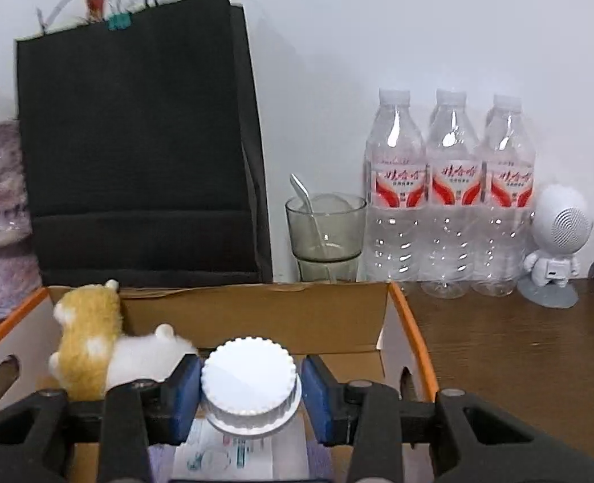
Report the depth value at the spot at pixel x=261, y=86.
I'd say 45.5cm.
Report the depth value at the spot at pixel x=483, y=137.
I'd say 43.2cm.
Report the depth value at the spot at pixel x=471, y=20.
I'd say 40.5cm.
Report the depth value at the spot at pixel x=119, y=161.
I'd say 38.3cm.
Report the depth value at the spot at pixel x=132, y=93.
I'd say 36.3cm.
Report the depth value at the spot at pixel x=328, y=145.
I'd say 47.4cm.
